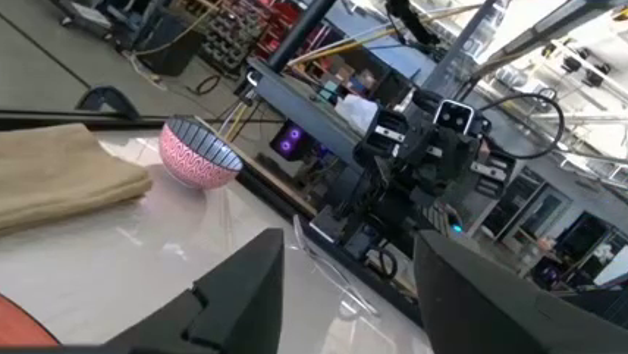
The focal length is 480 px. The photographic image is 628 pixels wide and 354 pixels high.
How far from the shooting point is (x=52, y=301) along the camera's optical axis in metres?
0.349

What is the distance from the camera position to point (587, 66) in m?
4.808

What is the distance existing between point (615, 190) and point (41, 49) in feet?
17.026

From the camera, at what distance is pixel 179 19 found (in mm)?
4308

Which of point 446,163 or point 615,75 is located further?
point 615,75

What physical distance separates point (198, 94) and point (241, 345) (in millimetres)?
4562

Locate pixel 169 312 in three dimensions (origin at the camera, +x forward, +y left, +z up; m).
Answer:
(0.067, 0.020, -0.019)

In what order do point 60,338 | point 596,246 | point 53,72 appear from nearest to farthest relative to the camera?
point 60,338 < point 53,72 < point 596,246

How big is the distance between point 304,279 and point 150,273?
0.280m

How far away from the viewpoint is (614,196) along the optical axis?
474.6 cm

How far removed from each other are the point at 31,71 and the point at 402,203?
2.839 meters

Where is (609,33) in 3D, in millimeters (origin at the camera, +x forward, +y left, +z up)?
(4568, -2863, 1394)

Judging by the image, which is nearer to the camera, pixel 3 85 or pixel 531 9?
pixel 3 85

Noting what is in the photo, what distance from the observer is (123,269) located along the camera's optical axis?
1.398 ft

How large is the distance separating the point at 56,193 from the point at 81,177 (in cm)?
4.6

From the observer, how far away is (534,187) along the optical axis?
187.52 inches

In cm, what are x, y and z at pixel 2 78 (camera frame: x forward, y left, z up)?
(252.2, 169.2, 53.3)

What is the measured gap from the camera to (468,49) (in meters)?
0.992

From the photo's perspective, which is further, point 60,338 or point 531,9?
point 531,9

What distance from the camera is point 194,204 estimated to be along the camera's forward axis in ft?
2.085

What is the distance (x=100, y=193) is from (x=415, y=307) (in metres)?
0.564

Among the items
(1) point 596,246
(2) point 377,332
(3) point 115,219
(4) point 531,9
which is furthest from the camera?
(1) point 596,246

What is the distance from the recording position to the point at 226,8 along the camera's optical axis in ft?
15.299
